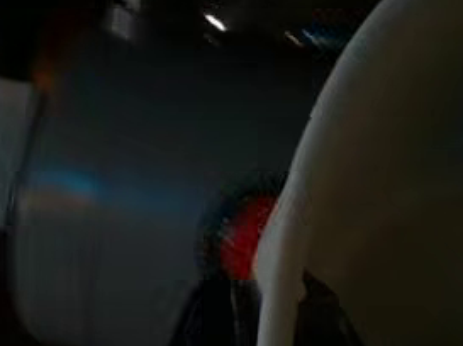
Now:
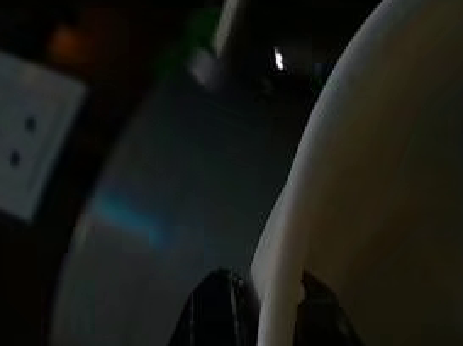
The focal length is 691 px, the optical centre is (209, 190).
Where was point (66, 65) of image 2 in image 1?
[14, 70]
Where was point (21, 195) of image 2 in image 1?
out of view
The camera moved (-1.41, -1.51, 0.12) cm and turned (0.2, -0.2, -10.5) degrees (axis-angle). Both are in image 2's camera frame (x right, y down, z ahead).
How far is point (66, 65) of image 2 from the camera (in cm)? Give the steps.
Match in image 1: (14, 70)
Lens distortion: small
With the camera's turn undone = (14, 70) rotated by (-0.2, 0.2, 10.5) degrees = (42, 39)
Shift in y = 39 - 65 = -26 px
Pixels from centre = 39 - 190 = -151 px
Depth = (focal length · move down - pixels from centre · move ahead) / shift = (691 · (-1.51) - (-151) · 0.12) / (-26) = (-1043.41 - (-18.12)) / (-26) = -1025.29 / (-26) = 39.4 cm
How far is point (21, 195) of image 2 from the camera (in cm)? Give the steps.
Match in image 1: out of view, so can't triangulate
Depth ≈ 37.5 cm
